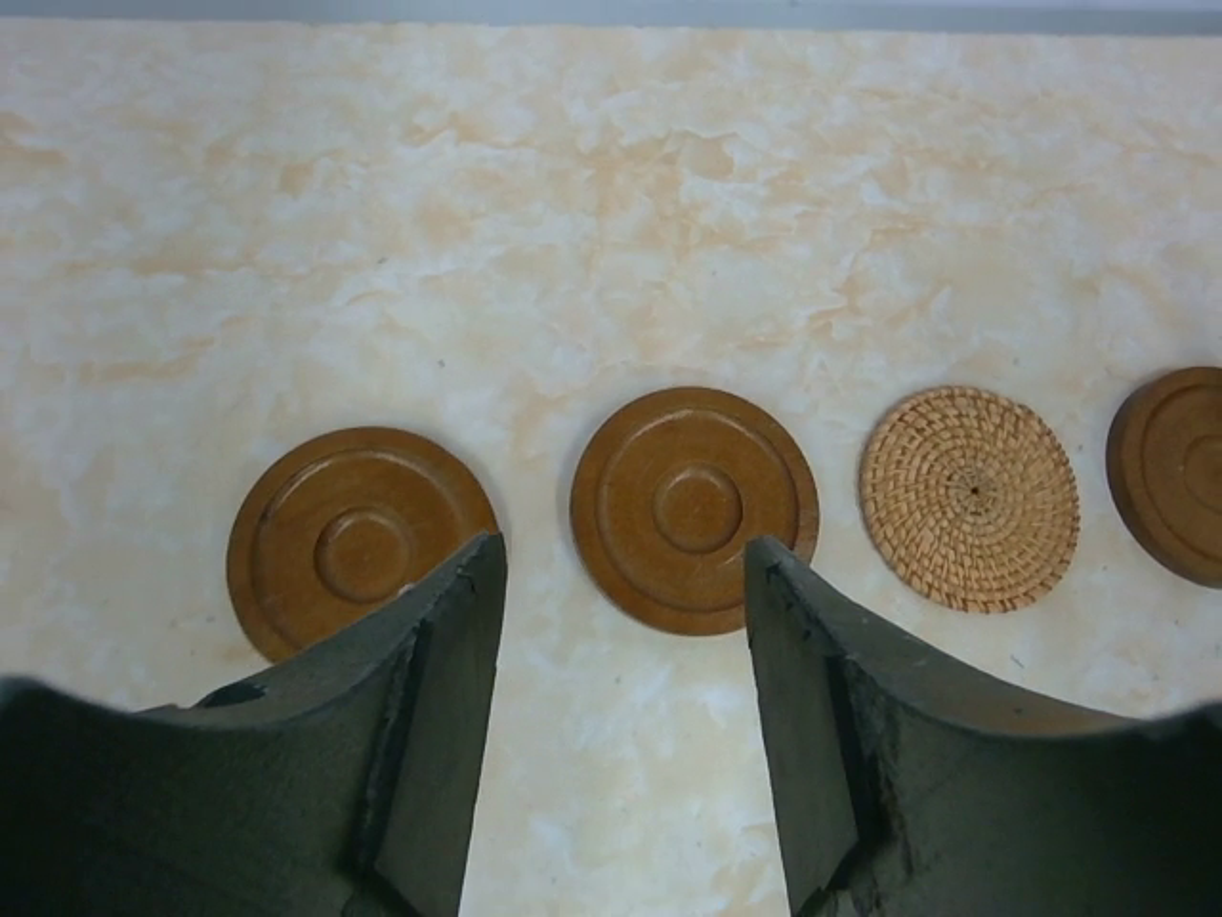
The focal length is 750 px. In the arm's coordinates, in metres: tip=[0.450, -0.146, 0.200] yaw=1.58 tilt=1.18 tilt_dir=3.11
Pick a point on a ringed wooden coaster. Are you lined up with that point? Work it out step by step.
Ringed wooden coaster: at (690, 472)
Spot straight below the gripper: (590, 630)
Error right in the image ≈ 0.043 m
Error up in the image ≈ 0.068 m
Image right, in the arm's axes = (cos(yaw), sin(yaw)) = (cos(1.58), sin(1.58)) = (-0.009, 1.000)
Image up, in the arm's axes = (-sin(yaw), cos(yaw)) = (-1.000, -0.009)
Move = error right * image right + error up * image up = 0.043 * (-0.009, 1.000) + 0.068 * (-1.000, -0.009) = (-0.068, 0.042) m
Goal = tip + move = (0.450, -0.146) + (-0.068, 0.042) = (0.382, -0.104) m
Distance to move = sqrt((-0.068)^2 + 0.042^2) = 0.080 m
Lined up (within 0.02 m)? 0.080 >= 0.02, so no
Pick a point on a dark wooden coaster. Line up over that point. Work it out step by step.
Dark wooden coaster: at (1165, 440)
Spot straight below the gripper: (590, 630)
Error right in the image ≈ 0.276 m
Error up in the image ≈ 0.091 m
Image right, in the arm's axes = (cos(yaw), sin(yaw)) = (cos(1.58), sin(1.58)) = (-0.009, 1.000)
Image up, in the arm's axes = (-sin(yaw), cos(yaw)) = (-1.000, -0.009)
Move = error right * image right + error up * image up = 0.276 * (-0.009, 1.000) + 0.091 * (-1.000, -0.009) = (-0.093, 0.275) m
Goal = tip + move = (0.450, -0.146) + (-0.093, 0.275) = (0.357, 0.129) m
Distance to move = sqrt((-0.093)^2 + 0.275^2) = 0.290 m
Lined up before the move (within 0.02 m)? 0.290 >= 0.02, so no
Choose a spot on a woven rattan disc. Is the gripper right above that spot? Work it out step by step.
Woven rattan disc: at (969, 491)
Spot straight below the gripper: (590, 630)
Error right in the image ≈ 0.174 m
Error up in the image ≈ 0.063 m
Image right, in the arm's axes = (cos(yaw), sin(yaw)) = (cos(1.58), sin(1.58)) = (-0.009, 1.000)
Image up, in the arm's axes = (-sin(yaw), cos(yaw)) = (-1.000, -0.009)
Move = error right * image right + error up * image up = 0.174 * (-0.009, 1.000) + 0.063 * (-1.000, -0.009) = (-0.065, 0.173) m
Goal = tip + move = (0.450, -0.146) + (-0.065, 0.173) = (0.385, 0.027) m
Distance to move = sqrt((-0.065)^2 + 0.173^2) = 0.185 m
Lined up (within 0.02 m)? 0.185 >= 0.02, so no
